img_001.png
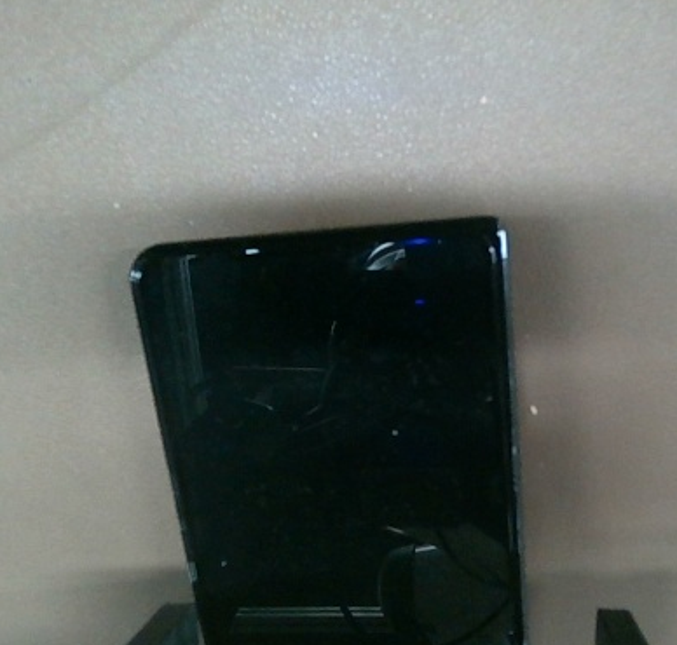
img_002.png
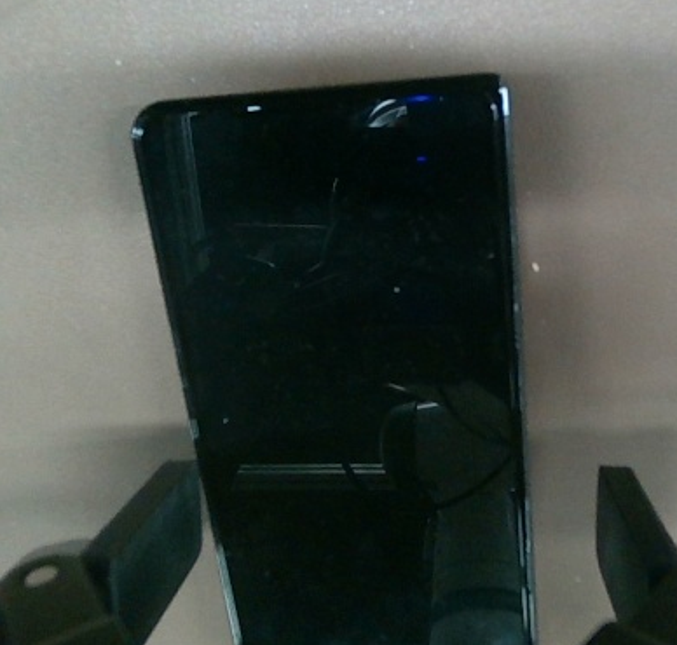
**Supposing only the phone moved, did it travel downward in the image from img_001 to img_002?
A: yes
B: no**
B

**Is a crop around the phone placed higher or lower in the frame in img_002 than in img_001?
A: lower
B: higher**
B

